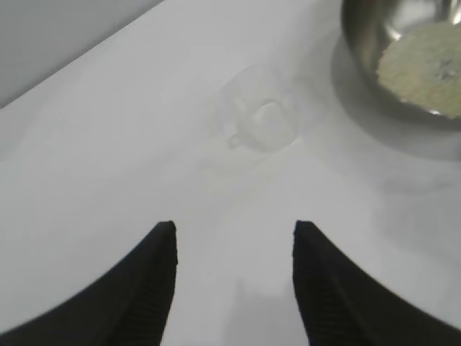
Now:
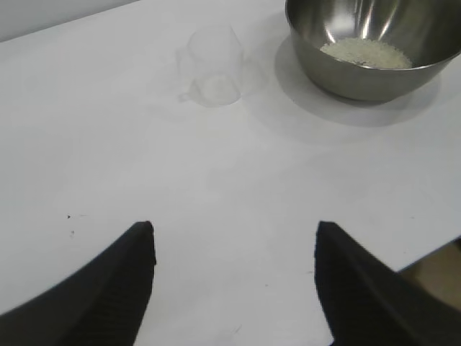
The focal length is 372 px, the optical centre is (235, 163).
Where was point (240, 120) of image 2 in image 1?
[302, 164]
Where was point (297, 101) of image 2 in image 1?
[366, 129]
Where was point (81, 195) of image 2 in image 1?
hidden
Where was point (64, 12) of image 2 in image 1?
[84, 40]
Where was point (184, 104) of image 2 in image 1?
[235, 149]
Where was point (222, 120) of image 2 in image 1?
[281, 166]
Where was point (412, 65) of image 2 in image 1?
out of view
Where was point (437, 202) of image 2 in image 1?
out of view
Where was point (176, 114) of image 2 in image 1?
[229, 165]
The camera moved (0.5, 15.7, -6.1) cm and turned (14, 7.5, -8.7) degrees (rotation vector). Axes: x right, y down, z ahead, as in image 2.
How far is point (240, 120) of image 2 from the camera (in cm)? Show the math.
In image 1: (302, 164)
Lens distortion: small
Without the rotation = (302, 164) rotated by (-14, -7.5, 8.7) degrees = (246, 263)
Parallax in y = 263 - 120 = 143 px
Pixels from centre = 263 - 163 = 100 px
Depth = (focal length * move down - pixels from centre * move ahead) / parallax = (372 * 15.7 - 100 * (-6.1)) / 143 = (5840.4 - (-610)) / 143 = 6450.4 / 143 = 45.1 cm
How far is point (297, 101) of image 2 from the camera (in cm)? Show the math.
In image 1: (366, 129)
Lens distortion: small
Without the rotation = (366, 129) rotated by (-14, -7.5, 8.7) degrees = (311, 236)
Parallax in y = 236 - 101 = 135 px
Pixels from centre = 236 - 163 = 73 px
Depth = (focal length * move down - pixels from centre * move ahead) / parallax = (372 * 15.7 - 73 * (-6.1)) / 135 = (5840.4 - (-445.3)) / 135 = 6285.7 / 135 = 46.6 cm
